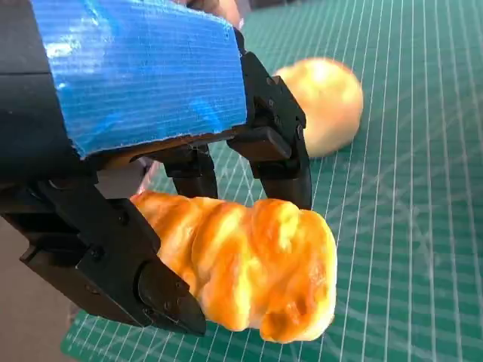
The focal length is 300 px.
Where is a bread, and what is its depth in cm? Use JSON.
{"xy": [326, 90], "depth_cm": 19.4}
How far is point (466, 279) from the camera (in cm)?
14.3
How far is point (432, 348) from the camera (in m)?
0.132
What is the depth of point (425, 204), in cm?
17.1
